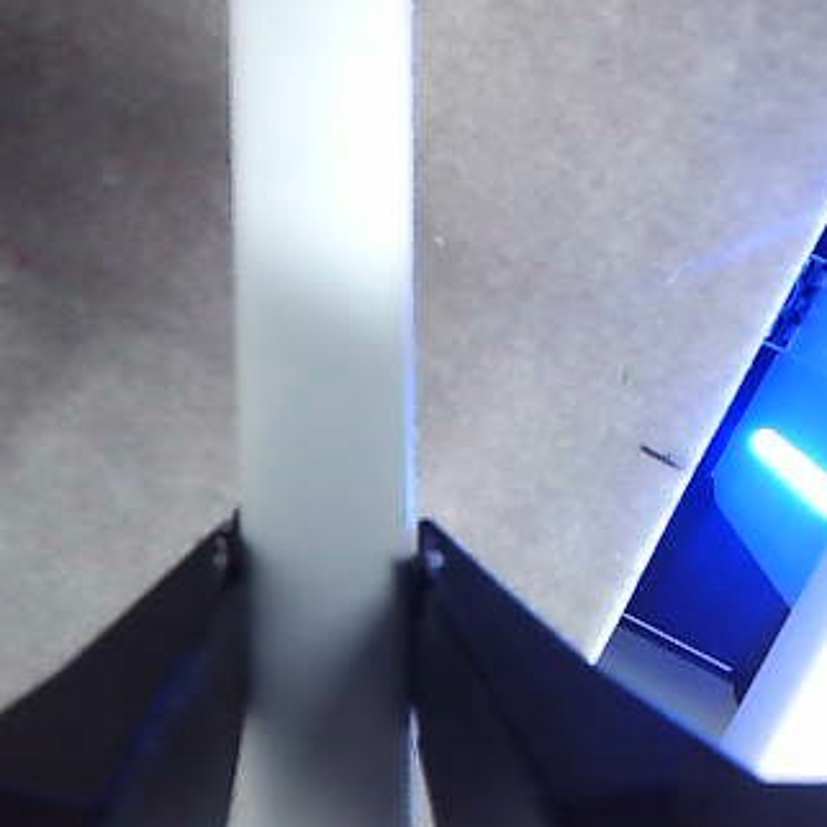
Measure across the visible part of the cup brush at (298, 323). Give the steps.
Actual span ~ 1.7 cm
Endpoints: (234, 324), (411, 322)
Span in the image = sqrt((411 - 234)**2 + (324 - 322)**2) = 177 px
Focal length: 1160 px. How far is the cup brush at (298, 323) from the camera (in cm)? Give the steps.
Distance from the camera = focal length * actual span / span in the image = 1160 * 1.7 / 177 = 11.1 cm
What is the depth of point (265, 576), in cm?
11.4
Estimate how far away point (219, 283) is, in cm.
24.4
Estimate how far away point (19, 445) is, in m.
0.249
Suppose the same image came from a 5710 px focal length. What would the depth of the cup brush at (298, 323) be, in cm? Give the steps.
Distance from the camera = focal length * actual span / span in the image = 5710 * 1.7 / 177 = 54.8 cm
